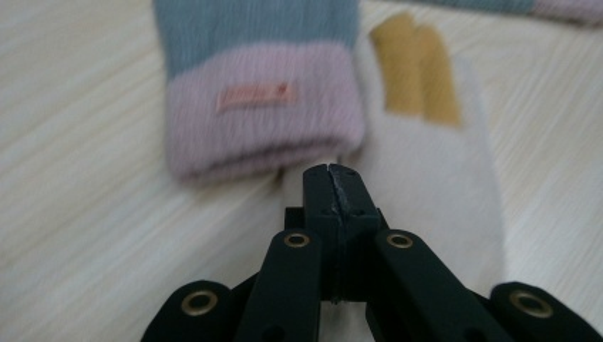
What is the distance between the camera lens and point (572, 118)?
0.158 meters

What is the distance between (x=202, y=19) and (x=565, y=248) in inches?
8.14

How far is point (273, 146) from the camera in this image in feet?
0.423

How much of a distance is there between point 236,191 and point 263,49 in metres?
0.070

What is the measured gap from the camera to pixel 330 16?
0.170m

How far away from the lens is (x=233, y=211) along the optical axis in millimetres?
130

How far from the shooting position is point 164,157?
0.452 feet

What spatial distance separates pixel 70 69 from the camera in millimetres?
152

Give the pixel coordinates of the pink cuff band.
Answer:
(265, 107)

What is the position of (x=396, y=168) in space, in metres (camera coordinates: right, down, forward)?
(0.039, -0.001, 0.126)

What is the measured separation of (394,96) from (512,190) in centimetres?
7.0

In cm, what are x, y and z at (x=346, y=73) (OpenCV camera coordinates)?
(2.1, -4.3, 13.7)

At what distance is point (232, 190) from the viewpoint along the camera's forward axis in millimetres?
134

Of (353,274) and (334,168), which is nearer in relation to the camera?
(353,274)

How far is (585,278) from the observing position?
0.420ft

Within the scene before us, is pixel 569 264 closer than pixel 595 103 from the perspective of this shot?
Yes

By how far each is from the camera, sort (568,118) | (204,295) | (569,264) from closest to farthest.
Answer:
(204,295)
(569,264)
(568,118)

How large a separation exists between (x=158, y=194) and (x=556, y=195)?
18.0 centimetres
